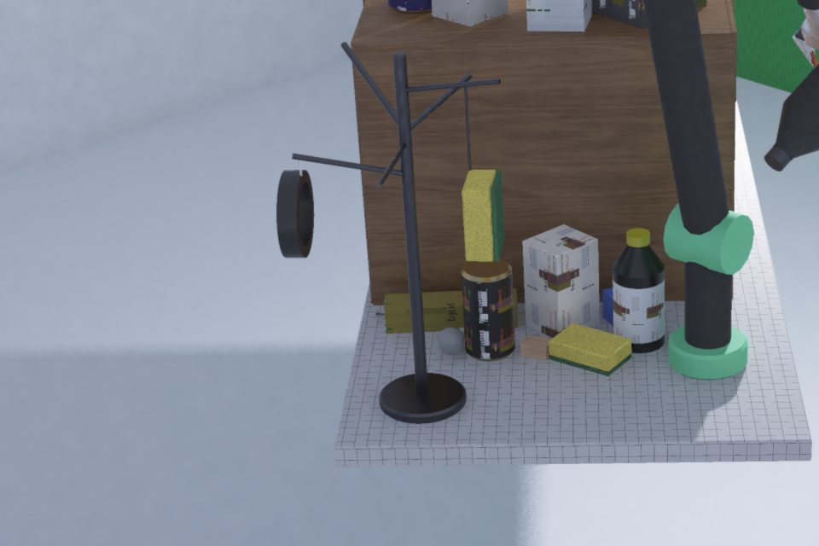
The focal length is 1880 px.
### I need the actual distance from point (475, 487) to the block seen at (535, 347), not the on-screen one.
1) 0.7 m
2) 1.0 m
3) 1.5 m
3

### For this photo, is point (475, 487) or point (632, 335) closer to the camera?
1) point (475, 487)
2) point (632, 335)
2

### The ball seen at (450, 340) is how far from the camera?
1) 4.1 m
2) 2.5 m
2

